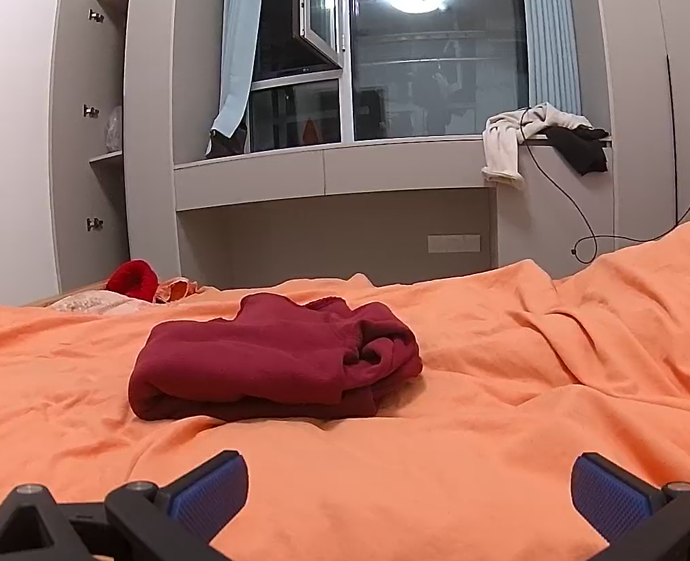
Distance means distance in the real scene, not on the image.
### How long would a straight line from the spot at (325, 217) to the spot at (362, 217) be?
approx. 0.19m

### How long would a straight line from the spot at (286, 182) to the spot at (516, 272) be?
approx. 1.48m

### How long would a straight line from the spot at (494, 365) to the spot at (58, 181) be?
approx. 2.29m

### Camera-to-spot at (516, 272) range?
approx. 0.75m

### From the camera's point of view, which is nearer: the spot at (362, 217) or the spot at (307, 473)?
the spot at (307, 473)

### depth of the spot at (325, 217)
approx. 2.59m

